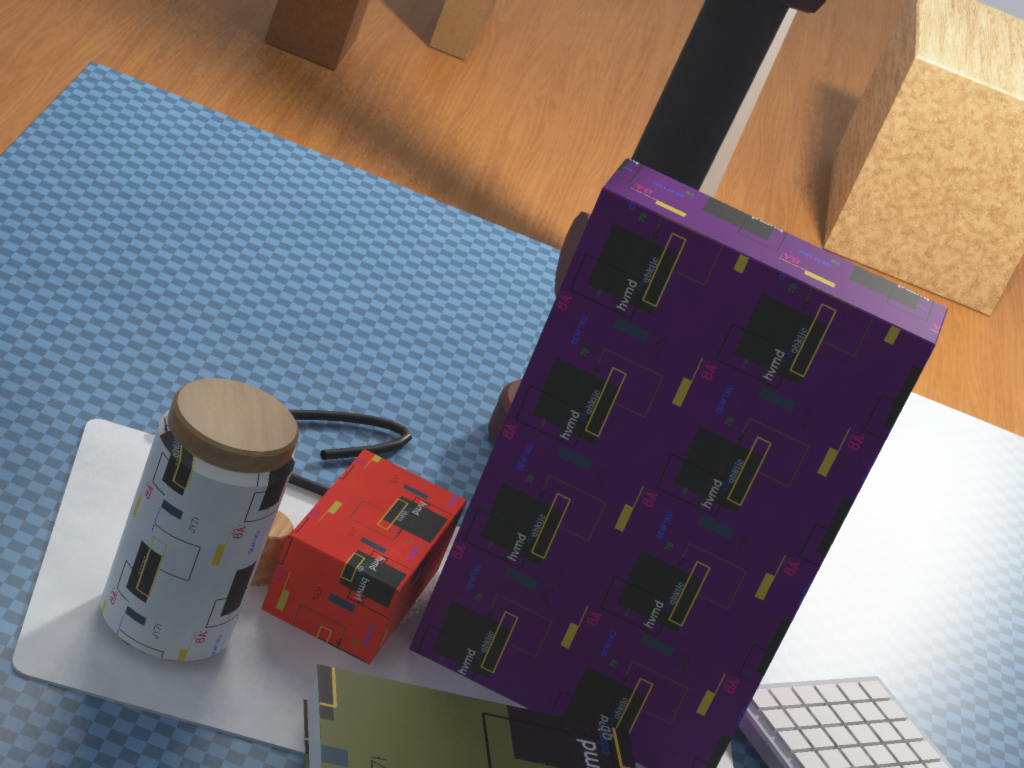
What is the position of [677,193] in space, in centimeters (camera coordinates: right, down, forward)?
(9.1, -10.4, 127.5)

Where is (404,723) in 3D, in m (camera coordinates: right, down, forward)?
(-0.060, 0.189, 1.297)

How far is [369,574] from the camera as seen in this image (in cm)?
135.2

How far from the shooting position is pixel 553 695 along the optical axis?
1.385m

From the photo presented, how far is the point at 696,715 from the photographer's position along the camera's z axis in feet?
4.466

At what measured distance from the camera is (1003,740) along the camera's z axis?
155.1 centimetres

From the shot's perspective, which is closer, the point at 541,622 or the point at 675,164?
the point at 541,622

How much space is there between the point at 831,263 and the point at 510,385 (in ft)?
1.388

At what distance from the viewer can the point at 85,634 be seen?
130.9 centimetres

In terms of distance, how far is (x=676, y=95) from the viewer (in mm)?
1487

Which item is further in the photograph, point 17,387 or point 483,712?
point 17,387

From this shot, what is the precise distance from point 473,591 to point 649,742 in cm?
13.8

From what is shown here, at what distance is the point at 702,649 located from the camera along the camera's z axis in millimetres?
1342

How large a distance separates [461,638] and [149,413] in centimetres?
28.0

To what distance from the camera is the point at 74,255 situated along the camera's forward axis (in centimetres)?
165.7

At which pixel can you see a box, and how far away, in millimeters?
(363, 556), 1365 millimeters

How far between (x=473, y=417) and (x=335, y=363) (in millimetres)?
106

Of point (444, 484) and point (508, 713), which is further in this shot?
point (444, 484)
